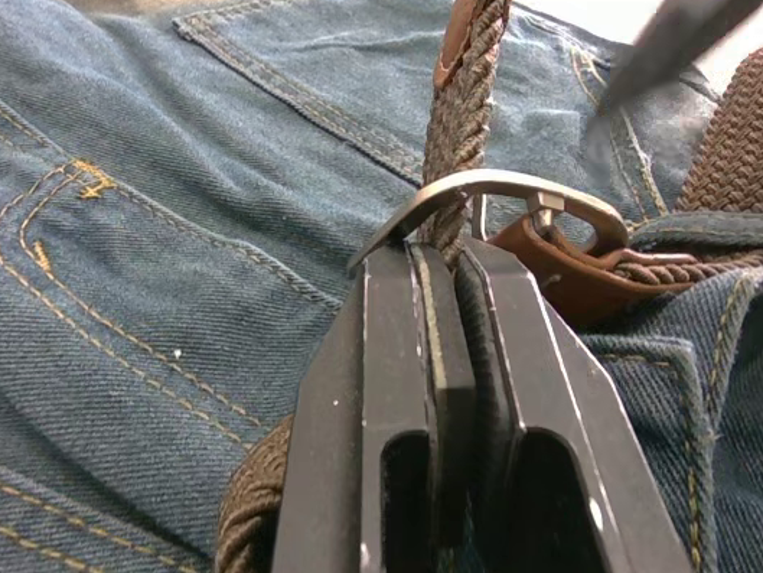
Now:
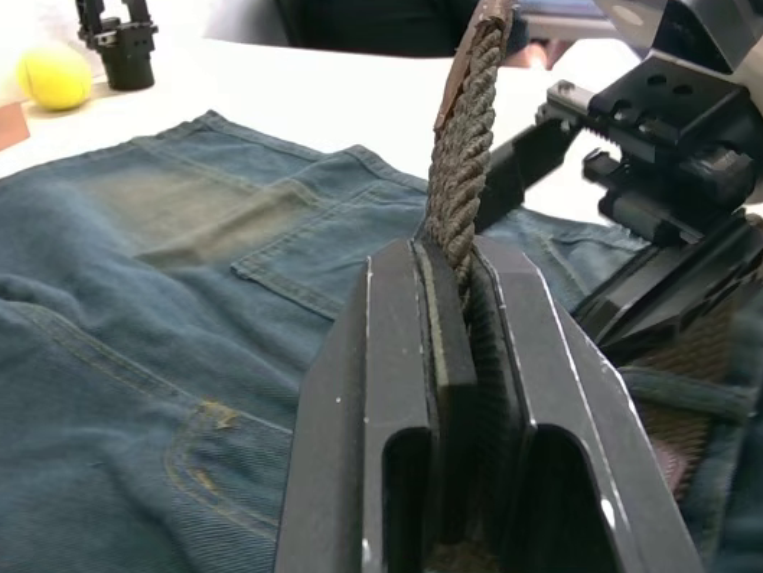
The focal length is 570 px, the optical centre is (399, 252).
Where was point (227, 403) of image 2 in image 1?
[109, 169]
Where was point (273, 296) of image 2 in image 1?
[217, 62]
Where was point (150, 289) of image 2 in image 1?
[55, 24]
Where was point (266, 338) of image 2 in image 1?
[190, 105]
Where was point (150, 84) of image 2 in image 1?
out of view
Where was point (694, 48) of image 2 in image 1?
out of view
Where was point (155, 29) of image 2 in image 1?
out of view
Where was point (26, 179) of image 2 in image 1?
out of view
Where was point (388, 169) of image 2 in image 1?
out of view
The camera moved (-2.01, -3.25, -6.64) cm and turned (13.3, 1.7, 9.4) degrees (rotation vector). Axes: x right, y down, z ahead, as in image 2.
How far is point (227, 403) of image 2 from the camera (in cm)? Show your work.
Match in image 1: (109, 169)
Lens distortion: small
Corrected for the turn = (109, 169) rotated by (-13.3, -1.7, -9.4) degrees = (88, 352)
Parallax in x = 88 - 227 = -139 px
Pixels from centre = 88 - 399 = -311 px
Depth = (focal length * move right - pixels from centre * move ahead) / parallax = (570 * (-2.01) - (-311) * (-6.64)) / (-139) = (-1145.7 - 2065.04) / (-139) = -3210.74 / (-139) = 23.1 cm
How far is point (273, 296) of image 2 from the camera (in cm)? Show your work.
Match in image 1: (217, 62)
Lens distortion: small
Corrected for the turn = (217, 62) rotated by (-13.3, -1.7, -9.4) degrees = (189, 231)
Parallax in x = 189 - 273 = -84 px
Pixels from centre = 189 - 399 = -210 px
Depth = (focal length * move right - pixels from centre * move ahead) / parallax = (570 * (-2.01) - (-210) * (-6.64)) / (-84) = (-1145.7 - 1394.4) / (-84) = -2540.1 / (-84) = 30.2 cm
